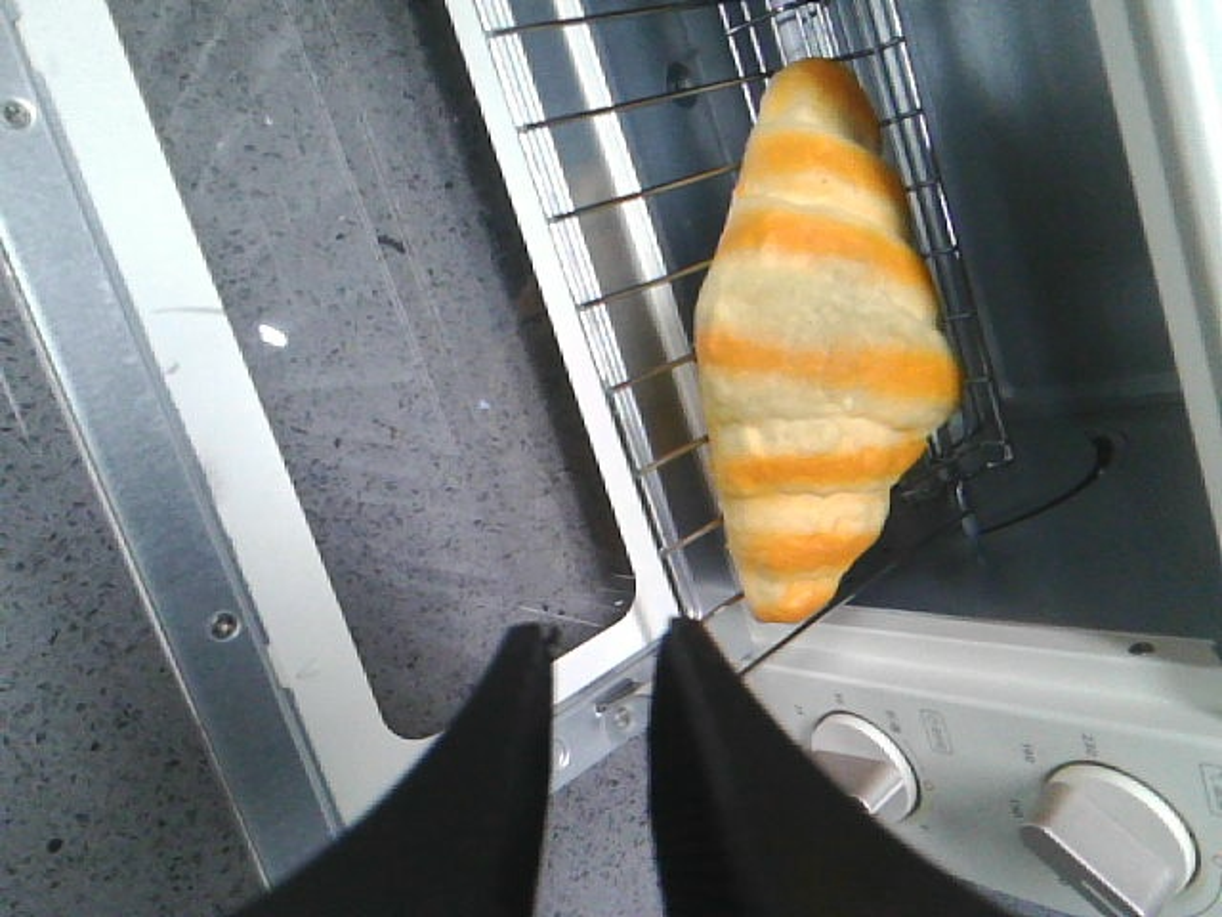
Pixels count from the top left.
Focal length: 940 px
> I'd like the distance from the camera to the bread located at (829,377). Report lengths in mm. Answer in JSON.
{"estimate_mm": 235}
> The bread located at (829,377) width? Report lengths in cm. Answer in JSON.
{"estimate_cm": 6.3}
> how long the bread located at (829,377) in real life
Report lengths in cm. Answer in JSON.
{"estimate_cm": 13.2}
